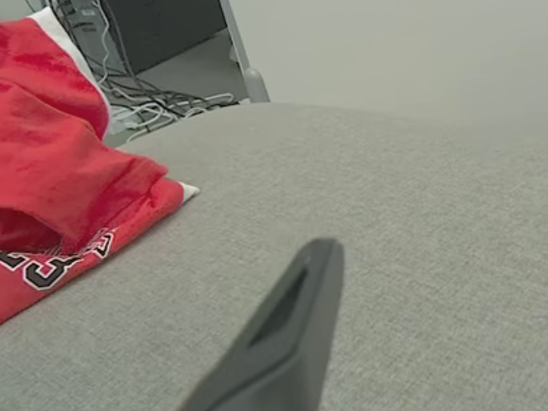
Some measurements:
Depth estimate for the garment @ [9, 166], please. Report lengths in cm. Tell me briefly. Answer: It's 39.1 cm away.
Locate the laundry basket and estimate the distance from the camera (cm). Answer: This photo doesn't show any laundry basket.
